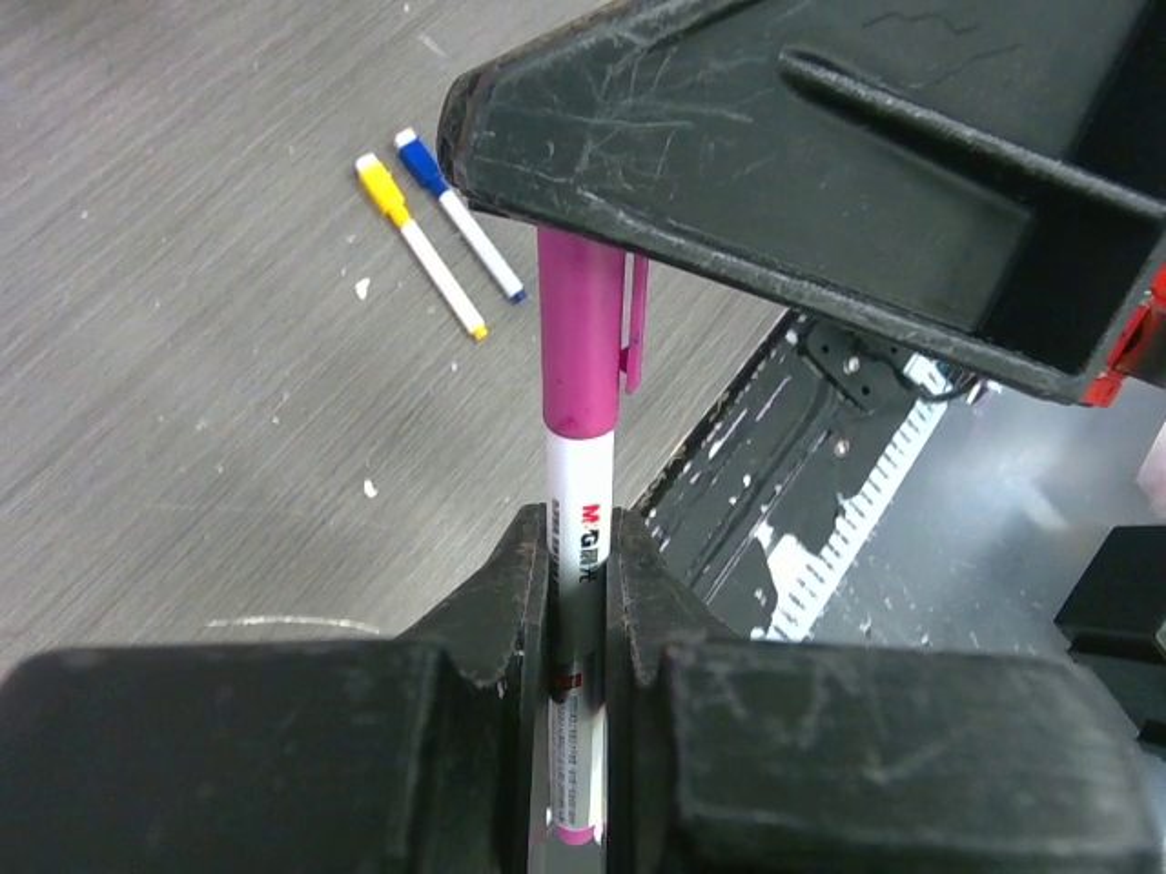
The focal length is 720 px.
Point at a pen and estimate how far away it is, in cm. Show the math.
Location: (374, 173)
Edge pixels: (362, 156), (479, 339)
Apparent size = √((479 − 362)² + (339 − 156)²) = 217 px
Actual size ≈ 11.4 cm
Distance from the camera = focal length × actual size ÷ apparent size = 720 × 11.4 ÷ 217 = 37.8 cm
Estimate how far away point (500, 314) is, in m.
0.403
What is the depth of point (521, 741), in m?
0.088
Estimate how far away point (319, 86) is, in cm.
38.5
